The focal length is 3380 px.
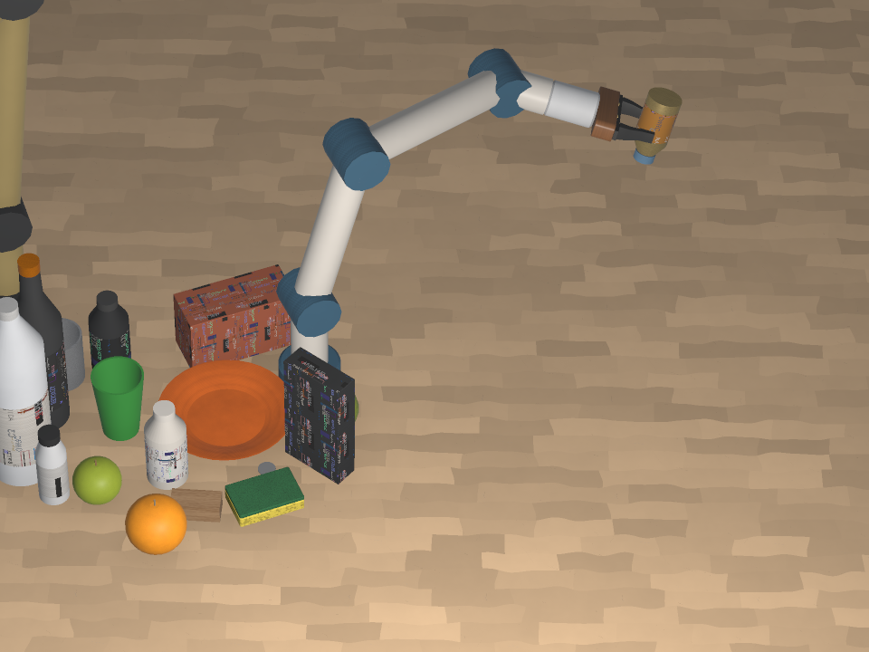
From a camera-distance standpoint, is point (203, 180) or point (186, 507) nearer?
point (186, 507)

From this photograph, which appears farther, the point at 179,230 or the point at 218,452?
the point at 179,230

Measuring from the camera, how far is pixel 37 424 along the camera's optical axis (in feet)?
15.09

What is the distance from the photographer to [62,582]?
14.930 feet

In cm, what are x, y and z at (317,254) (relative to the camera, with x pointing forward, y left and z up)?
(463.4, 16.1, 9.9)

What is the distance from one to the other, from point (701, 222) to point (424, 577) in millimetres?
812

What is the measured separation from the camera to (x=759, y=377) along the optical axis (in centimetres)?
484.2

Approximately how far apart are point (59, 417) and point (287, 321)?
35.6cm

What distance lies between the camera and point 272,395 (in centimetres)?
478.3

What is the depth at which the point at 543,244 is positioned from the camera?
5024 mm

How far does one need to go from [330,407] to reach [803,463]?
677 millimetres

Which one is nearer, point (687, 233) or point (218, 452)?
point (218, 452)

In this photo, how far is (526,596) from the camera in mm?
4549

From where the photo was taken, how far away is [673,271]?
16.372 ft

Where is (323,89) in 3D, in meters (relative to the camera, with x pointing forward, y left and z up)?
(5.259, 0.172, 0.368)

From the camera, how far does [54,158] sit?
202.28 inches

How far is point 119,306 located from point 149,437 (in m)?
0.24
